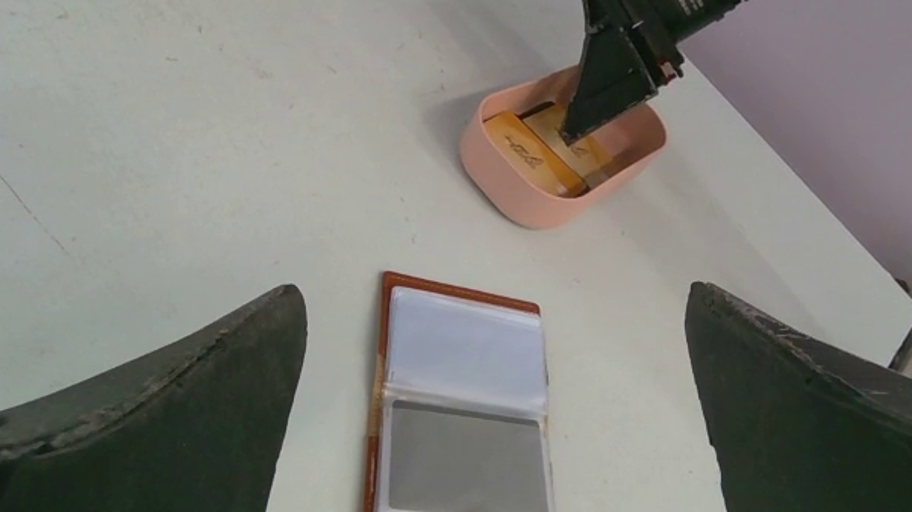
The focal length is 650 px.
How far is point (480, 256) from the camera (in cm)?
43.0
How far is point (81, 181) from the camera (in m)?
0.33
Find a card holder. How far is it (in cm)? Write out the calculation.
Position in the image: (456, 453)
Opposite edges: (369, 419), (546, 428)
Size in pixels = sqrt((546 - 369)^2 + (428 - 419)^2) = 177 px
True size: about 9.8 cm
Distance = focal length * true size / size in pixels = 650 * 9.8 / 177 = 36.0 cm
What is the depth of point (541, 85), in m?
0.51
